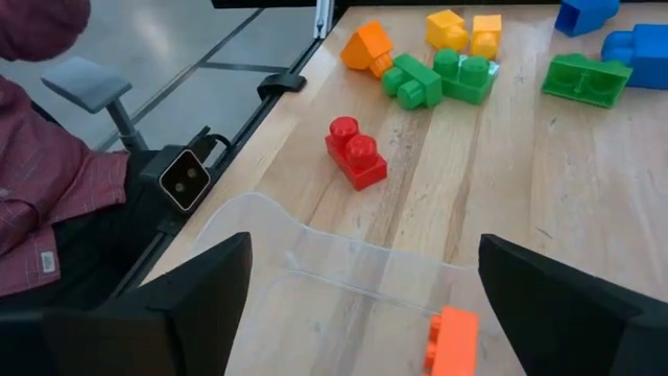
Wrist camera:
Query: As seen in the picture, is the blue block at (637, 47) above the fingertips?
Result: yes
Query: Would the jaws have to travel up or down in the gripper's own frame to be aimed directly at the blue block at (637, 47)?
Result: up
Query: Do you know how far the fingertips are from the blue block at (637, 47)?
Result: about 37.4 cm
